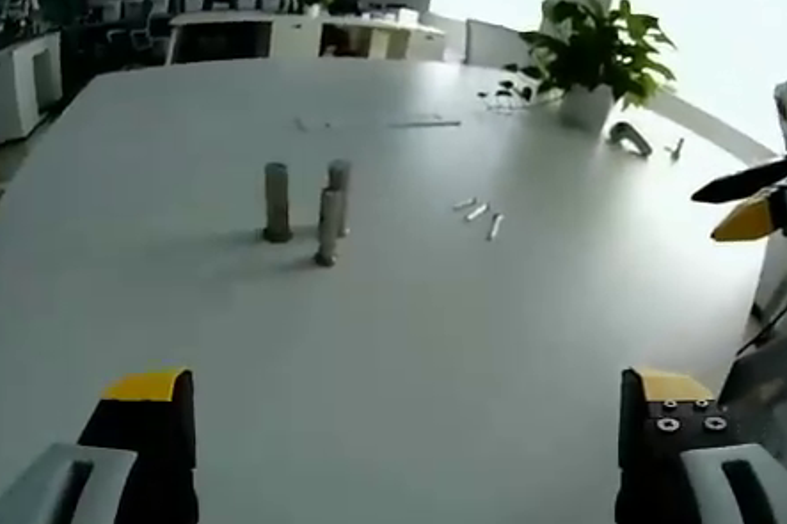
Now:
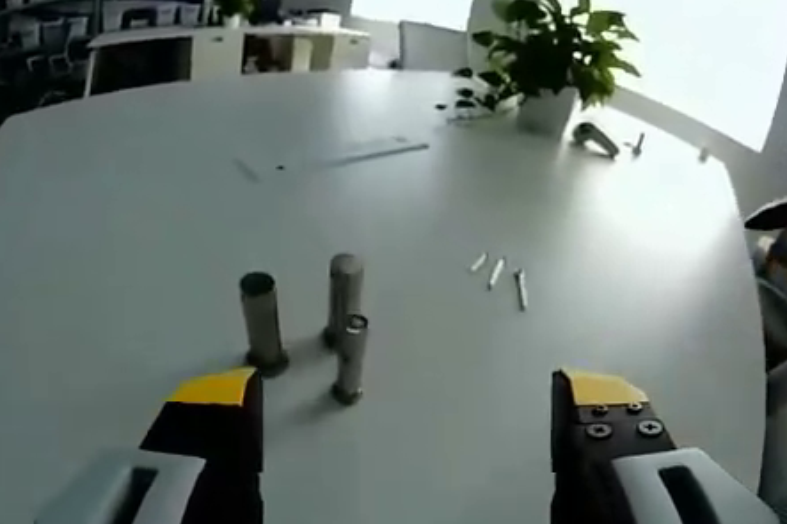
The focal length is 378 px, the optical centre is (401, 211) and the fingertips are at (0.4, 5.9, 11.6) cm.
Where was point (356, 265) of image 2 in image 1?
[347, 169]
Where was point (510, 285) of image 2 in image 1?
[487, 221]
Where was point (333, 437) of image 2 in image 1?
[305, 288]
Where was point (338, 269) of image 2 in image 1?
[332, 168]
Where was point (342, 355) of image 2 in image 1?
[322, 221]
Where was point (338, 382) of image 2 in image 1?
[319, 251]
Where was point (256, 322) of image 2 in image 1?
[273, 207]
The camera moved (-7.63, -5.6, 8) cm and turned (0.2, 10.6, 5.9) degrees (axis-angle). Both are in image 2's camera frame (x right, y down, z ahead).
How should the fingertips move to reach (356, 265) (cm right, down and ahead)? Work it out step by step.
In image 1: (347, 169)
Lens distortion: small
Without the rotation = (347, 169) rotated by (-0.2, -10.6, -5.9) degrees = (269, 178)
Parallax in x = 269 - 356 = -87 px
Pixels from centre = 269 - 401 = -132 px
Depth = (focal length * move right - pixels from centre * move ahead) / parallax = (378 * (-7.63) - (-132) * 8) / (-87) = (-2884.14 - (-1056)) / (-87) = -1828.14 / (-87) = 21.0 cm
Right of the camera = (x - centre x) * depth / focal length = (356 - 401) * 21.0 / 378 = -2.5 cm
Down from the camera = (y - centre y) * depth / focal length = (265 - 211) * 21.0 / 378 = 3.0 cm
Offset = (right, down, depth) - fingertips = (-2.5, 3.0, 21.0) - (0.4, 5.9, 11.6) = (-2.9, -2.9, 9.4) cm
Would closing now pinch that exact spot? no
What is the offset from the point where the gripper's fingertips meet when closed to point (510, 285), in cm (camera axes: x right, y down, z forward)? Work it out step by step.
In image 1: (487, 221)
Lens distortion: small
Without the rotation = (487, 221) rotated by (-0.2, -10.6, -5.9) degrees = (416, 217)
Parallax in x = 416 - 510 = -94 px
Pixels from centre = 416 - 401 = 15 px
Depth = (focal length * move right - pixels from centre * move ahead) / parallax = (378 * (-7.63) - 15 * 8) / (-94) = (-2884.14 - 120) / (-94) = -3004.14 / (-94) = 32.0 cm
Right of the camera ~ 9.6 cm
Down from the camera ~ 6.4 cm
Offset = (right, down, depth) - fingertips = (9.6, 6.4, 32.0) - (0.4, 5.9, 11.6) = (9.2, 0.5, 20.4) cm
Would closing now pinch that exact spot? no
